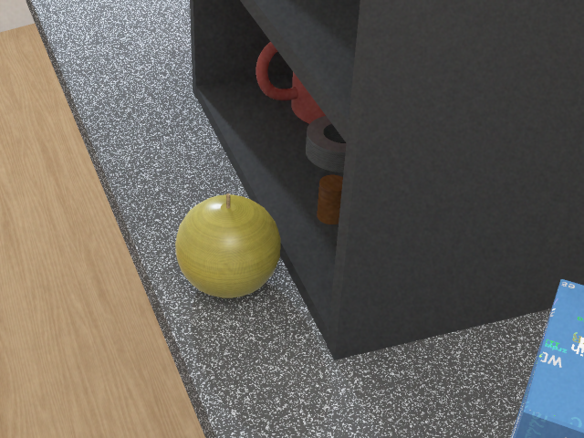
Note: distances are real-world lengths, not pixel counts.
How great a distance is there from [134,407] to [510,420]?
3.905 feet

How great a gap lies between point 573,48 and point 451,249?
0.133 m

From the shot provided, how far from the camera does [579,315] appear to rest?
11.09 inches

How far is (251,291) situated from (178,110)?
0.266m

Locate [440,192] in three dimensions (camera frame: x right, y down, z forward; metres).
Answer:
(0.082, -0.014, 0.463)

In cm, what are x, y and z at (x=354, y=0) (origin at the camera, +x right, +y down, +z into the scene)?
(4.2, -14.6, 55.6)

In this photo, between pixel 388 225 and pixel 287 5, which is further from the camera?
pixel 287 5

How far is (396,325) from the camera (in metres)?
0.518

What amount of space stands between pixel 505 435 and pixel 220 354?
17.6 cm

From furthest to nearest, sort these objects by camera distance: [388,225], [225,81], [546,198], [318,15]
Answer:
[225,81] → [318,15] → [546,198] → [388,225]

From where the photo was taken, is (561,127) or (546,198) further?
(546,198)

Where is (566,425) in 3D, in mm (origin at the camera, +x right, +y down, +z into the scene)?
(81, 61, 245)

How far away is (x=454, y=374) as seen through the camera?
51.3 centimetres

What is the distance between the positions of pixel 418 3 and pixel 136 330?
4.723 feet

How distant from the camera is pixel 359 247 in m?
0.467

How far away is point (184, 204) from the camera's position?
0.640 meters

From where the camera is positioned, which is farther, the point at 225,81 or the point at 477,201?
the point at 225,81

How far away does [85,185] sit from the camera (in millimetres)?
2135

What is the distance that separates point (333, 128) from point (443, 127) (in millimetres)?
258

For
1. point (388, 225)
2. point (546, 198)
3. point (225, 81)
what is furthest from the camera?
point (225, 81)

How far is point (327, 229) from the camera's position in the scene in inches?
23.72

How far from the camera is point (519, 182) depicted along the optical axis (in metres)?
0.480

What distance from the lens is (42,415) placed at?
1548 mm
